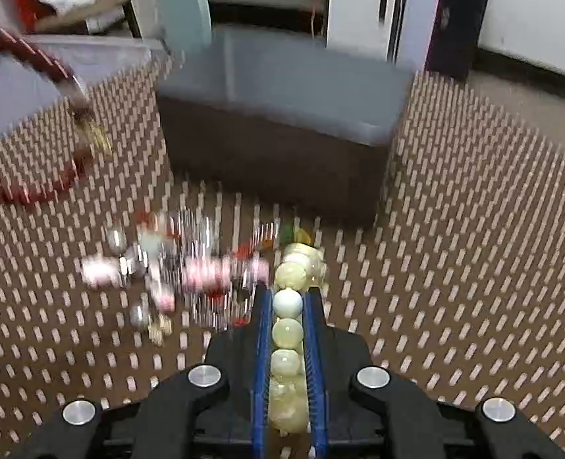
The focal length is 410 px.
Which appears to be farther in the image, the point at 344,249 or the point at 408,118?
the point at 408,118

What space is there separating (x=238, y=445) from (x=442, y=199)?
0.221 metres

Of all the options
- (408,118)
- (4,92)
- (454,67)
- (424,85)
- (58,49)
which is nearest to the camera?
(408,118)

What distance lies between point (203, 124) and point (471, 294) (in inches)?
6.85

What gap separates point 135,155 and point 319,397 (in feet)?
0.795

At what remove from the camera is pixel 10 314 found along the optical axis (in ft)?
0.611

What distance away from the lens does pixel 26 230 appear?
0.744 feet

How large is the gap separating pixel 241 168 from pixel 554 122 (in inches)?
76.05

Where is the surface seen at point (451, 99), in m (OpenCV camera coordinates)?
(0.152, -0.115, 0.331)

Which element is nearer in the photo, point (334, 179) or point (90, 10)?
point (334, 179)

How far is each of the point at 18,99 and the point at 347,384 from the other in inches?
34.73

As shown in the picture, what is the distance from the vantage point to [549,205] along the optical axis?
245mm

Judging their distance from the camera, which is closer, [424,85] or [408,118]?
[408,118]

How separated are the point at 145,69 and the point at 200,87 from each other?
0.624 feet

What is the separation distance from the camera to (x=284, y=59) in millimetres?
240

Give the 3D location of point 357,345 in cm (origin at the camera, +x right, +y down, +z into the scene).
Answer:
(1.8, 2.8, 9.4)

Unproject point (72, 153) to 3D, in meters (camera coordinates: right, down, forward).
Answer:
(-0.159, -0.055, 0.277)

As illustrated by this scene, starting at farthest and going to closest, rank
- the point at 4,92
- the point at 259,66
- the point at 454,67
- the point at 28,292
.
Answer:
the point at 454,67 → the point at 4,92 → the point at 259,66 → the point at 28,292

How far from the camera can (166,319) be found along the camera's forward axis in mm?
192

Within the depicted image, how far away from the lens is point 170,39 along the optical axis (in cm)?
76.1

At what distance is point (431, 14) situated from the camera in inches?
53.68

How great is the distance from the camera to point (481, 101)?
331 mm

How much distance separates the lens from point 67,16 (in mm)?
1247
